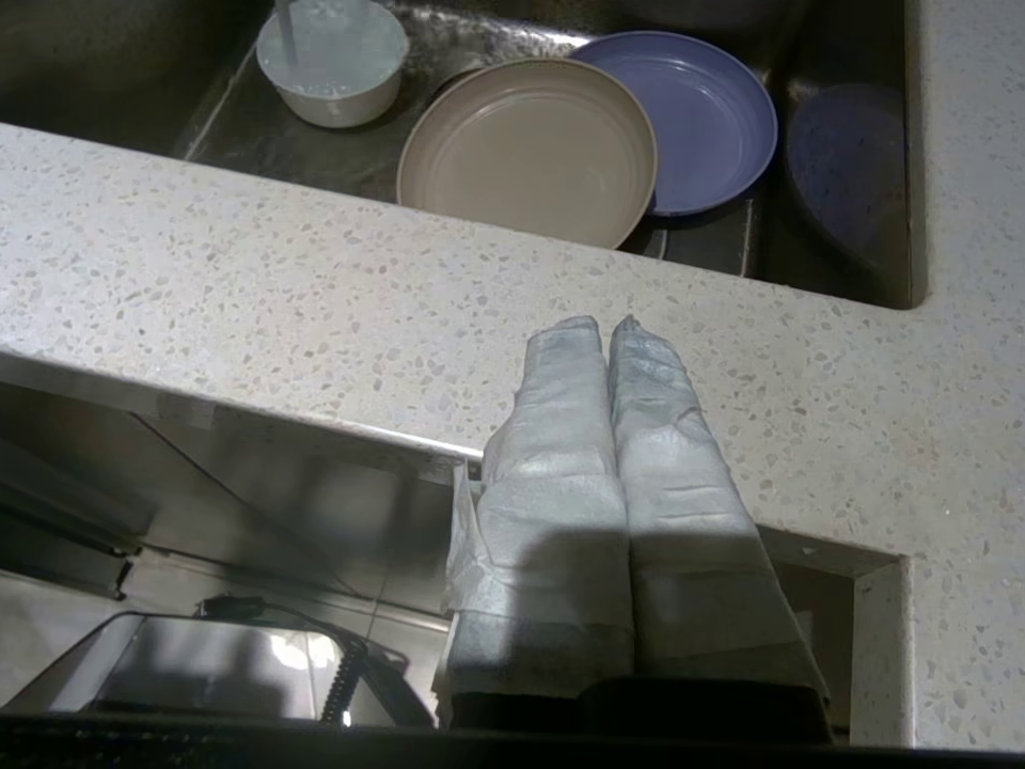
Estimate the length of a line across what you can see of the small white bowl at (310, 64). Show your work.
Real size ~ 11.2 cm
Edge pixels: (258, 64), (403, 64)
Size in the image = 403 - 258 = 145 px
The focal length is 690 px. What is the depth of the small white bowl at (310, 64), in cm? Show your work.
Depth = focal length * real size / size in the image = 690 * 11.2 / 145 = 53.3 cm
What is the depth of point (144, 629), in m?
0.737
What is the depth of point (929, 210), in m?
0.284
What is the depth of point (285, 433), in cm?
24.8
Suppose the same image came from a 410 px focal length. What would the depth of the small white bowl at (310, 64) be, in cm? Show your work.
Depth = focal length * real size / size in the image = 410 * 11.2 / 145 = 31.7 cm
